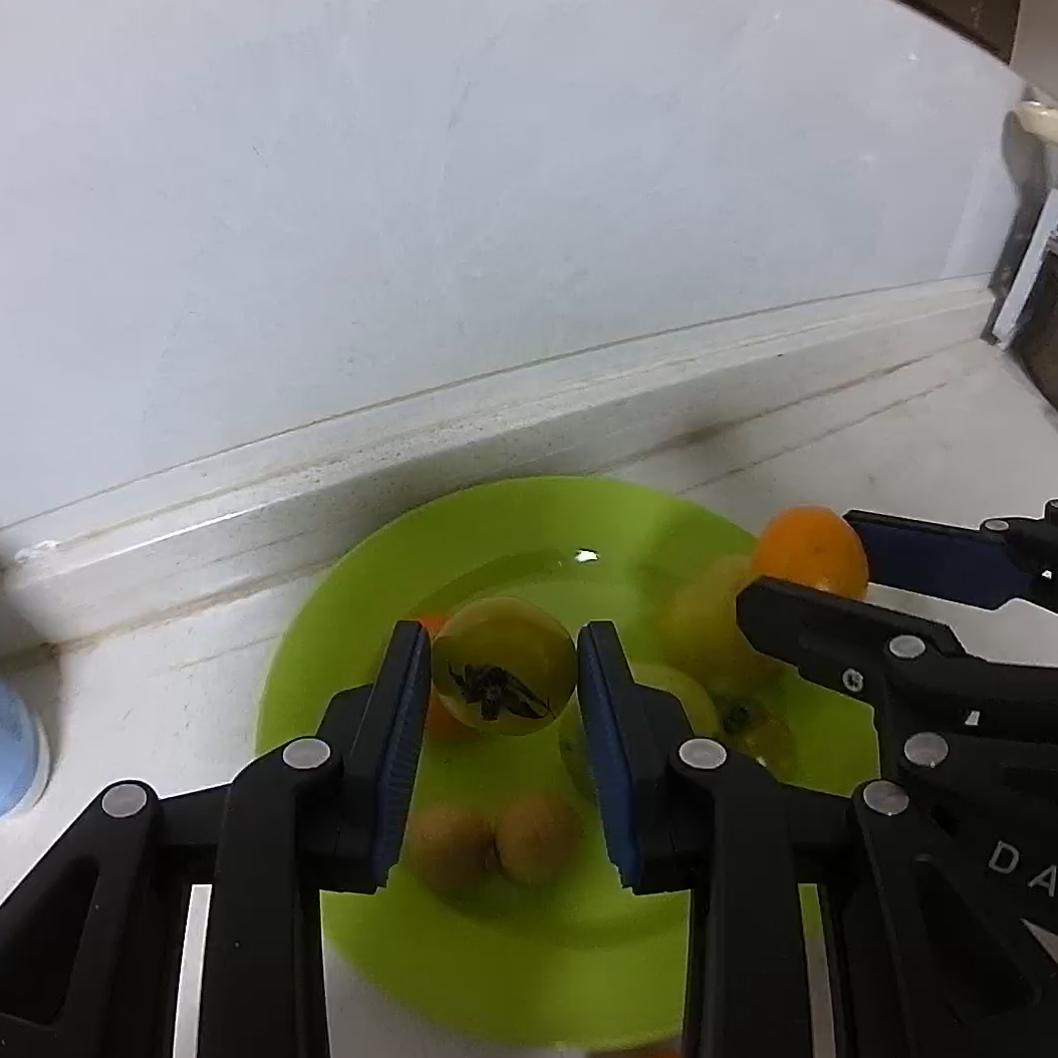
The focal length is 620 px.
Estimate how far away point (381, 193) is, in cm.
17.8
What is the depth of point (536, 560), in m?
0.251
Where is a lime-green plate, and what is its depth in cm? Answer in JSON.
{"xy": [573, 962], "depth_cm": 14.4}
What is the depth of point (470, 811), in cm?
16.8
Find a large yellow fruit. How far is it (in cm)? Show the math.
Location: (501, 658)
Endpoints: (503, 596), (503, 733)
Size in pixels = 733 − 596 = 137 px
Real size ≈ 2.7 cm
Distance from the camera = focal length × real size / size in pixels = 620 × 2.7 / 137 = 12.2 cm
